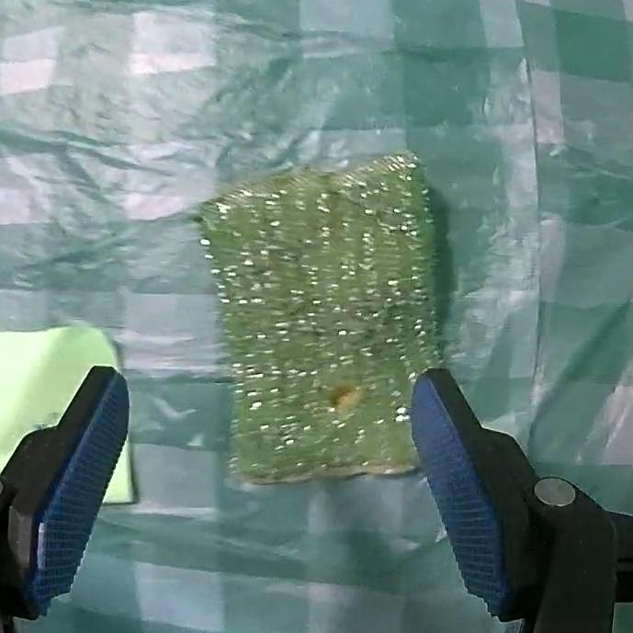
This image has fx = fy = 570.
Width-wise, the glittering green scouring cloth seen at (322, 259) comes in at 72 millimetres.
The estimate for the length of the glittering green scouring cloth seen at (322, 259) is 107 millimetres.
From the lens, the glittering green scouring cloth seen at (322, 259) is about 189 millimetres away.
